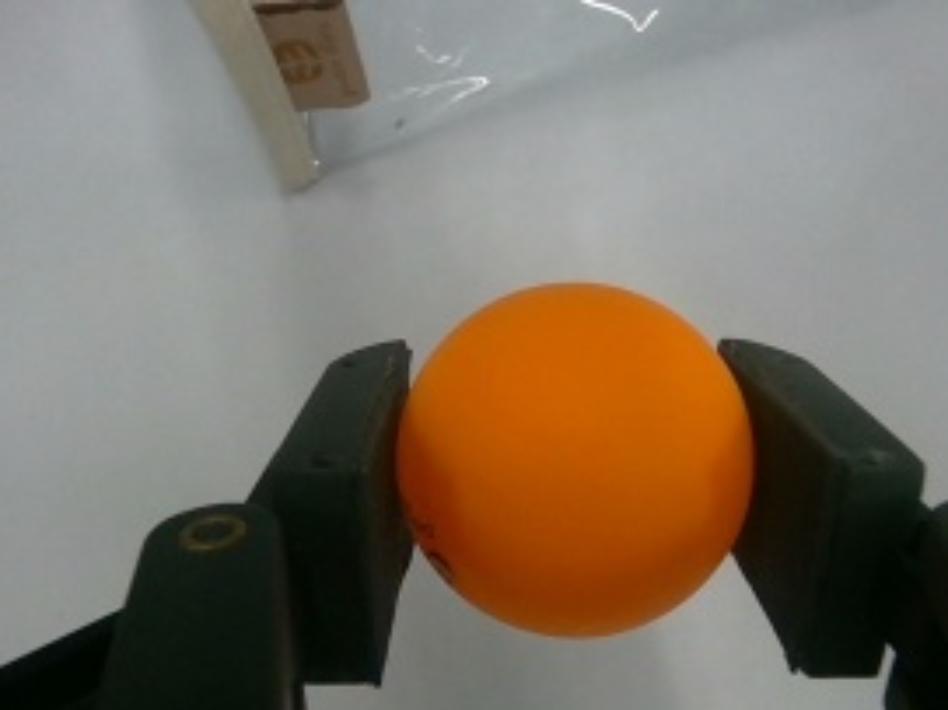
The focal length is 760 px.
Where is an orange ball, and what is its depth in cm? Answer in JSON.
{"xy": [575, 438], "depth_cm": 8.4}
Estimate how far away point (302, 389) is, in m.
0.198
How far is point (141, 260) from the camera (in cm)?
20.6
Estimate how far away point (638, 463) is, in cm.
8.4
